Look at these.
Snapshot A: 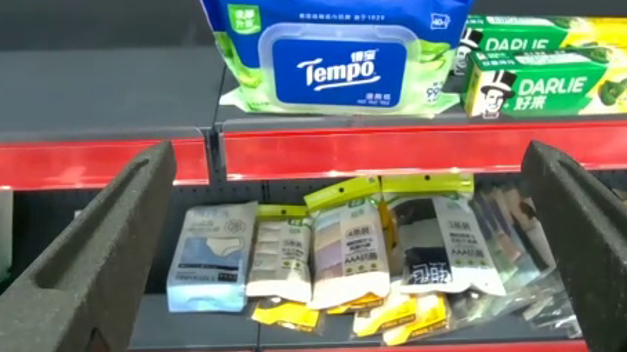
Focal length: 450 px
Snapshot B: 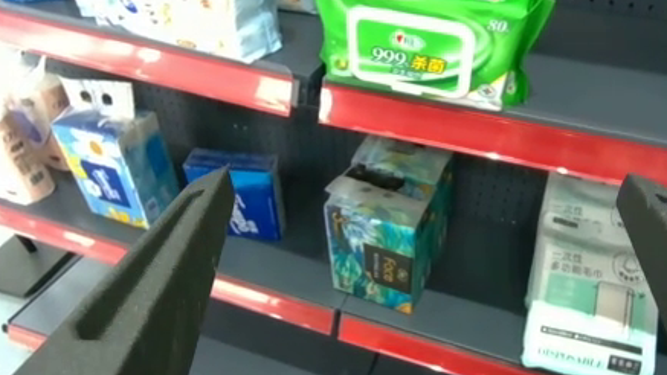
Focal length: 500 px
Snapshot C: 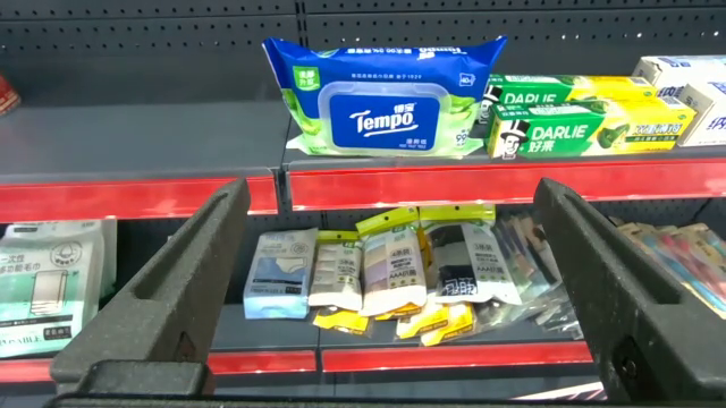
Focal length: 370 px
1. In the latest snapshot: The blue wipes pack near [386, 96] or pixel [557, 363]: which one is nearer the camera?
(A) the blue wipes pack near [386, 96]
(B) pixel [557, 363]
A
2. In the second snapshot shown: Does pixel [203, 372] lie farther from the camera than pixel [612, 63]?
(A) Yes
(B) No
A
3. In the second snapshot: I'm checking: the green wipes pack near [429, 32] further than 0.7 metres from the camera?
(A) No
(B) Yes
A
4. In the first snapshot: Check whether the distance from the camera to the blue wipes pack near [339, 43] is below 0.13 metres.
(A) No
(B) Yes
A
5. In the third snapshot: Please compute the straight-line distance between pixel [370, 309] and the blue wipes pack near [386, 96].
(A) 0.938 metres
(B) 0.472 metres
B
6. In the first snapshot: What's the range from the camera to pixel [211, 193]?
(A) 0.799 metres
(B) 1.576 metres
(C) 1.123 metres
A
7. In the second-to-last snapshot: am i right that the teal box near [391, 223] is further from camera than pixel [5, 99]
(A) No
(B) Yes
A
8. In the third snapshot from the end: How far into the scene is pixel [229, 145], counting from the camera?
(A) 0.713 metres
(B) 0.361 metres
B
